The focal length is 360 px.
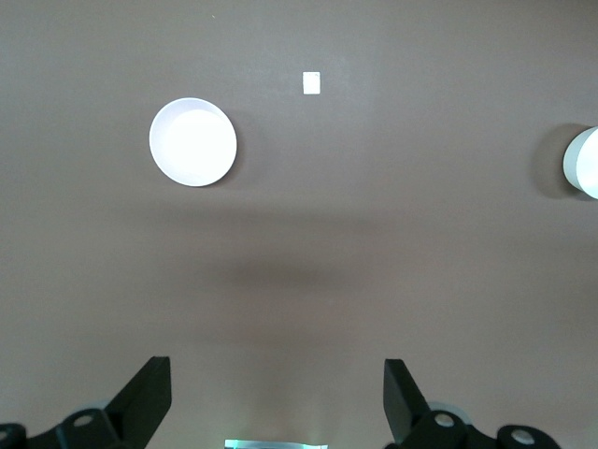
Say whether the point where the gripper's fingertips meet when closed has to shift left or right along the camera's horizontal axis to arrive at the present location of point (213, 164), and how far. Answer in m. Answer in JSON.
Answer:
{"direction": "left", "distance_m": 0.124}

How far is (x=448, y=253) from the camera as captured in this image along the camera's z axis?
1.989 feet

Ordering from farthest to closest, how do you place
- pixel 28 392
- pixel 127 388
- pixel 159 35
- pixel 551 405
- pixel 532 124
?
pixel 551 405 → pixel 28 392 → pixel 532 124 → pixel 159 35 → pixel 127 388

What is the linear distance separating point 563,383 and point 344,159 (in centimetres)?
60.0

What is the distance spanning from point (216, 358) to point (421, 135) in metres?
0.511

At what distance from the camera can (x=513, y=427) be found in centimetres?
10.0

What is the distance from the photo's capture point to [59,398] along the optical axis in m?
0.652

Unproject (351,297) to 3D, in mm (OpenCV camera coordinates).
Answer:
(85, 119, 620)

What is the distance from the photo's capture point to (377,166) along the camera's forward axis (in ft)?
1.853

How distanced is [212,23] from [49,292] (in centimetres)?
50.1

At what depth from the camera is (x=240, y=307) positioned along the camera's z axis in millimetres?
617

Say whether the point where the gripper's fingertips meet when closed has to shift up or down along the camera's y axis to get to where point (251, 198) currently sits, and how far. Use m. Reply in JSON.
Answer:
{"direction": "up", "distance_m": 0.109}

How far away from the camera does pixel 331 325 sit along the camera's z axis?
633 mm

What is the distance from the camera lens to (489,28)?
0.520 metres

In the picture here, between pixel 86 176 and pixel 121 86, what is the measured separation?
5.79 inches

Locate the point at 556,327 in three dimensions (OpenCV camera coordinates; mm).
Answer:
(461, 180, 650)

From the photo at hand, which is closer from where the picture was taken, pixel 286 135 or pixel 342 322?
pixel 286 135

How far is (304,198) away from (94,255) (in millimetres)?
353

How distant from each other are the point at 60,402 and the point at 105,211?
37.7cm

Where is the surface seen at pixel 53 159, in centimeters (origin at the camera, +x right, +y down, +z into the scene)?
(-37.7, -10.5, 54.4)

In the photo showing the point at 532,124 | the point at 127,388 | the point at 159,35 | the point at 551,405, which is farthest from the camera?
the point at 551,405

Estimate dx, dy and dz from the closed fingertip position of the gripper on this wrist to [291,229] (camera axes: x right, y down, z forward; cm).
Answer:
(-0.6, -6.0, 42.2)

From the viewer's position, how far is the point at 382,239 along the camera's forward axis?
596mm

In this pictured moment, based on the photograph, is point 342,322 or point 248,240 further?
point 342,322

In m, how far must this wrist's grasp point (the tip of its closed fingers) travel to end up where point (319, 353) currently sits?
0.509

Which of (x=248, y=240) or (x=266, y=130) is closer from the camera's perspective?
(x=266, y=130)

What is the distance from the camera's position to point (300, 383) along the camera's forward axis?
66.1 centimetres
